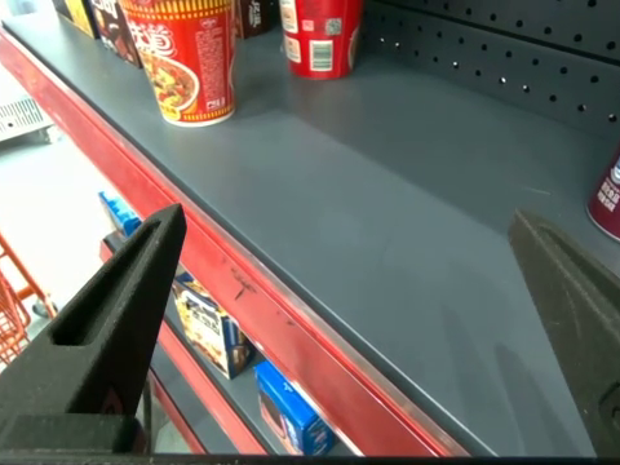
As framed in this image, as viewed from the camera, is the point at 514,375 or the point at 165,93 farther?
the point at 165,93

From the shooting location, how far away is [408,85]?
17.05 inches

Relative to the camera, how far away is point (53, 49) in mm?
517

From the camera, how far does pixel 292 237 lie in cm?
28.5

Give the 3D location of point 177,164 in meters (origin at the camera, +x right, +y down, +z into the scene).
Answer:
(-0.107, -0.055, 0.341)

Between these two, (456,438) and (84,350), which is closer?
(84,350)

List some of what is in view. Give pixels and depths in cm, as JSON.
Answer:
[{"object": "shelf", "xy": [425, 218], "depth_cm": 29.1}]

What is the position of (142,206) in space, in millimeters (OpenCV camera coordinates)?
(-142, -23, 359)

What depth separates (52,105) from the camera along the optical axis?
1.522 ft

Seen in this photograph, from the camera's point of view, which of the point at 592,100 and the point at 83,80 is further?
the point at 83,80

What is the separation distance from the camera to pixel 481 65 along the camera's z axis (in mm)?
403

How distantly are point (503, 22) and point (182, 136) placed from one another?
30.7cm

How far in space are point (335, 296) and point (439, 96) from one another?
0.882 feet

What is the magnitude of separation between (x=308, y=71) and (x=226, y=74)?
117 millimetres

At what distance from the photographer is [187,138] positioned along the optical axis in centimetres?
36.8

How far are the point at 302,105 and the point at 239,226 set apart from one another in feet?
0.562

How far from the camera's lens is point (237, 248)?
0.268 m

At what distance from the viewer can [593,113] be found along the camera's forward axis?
1.143ft
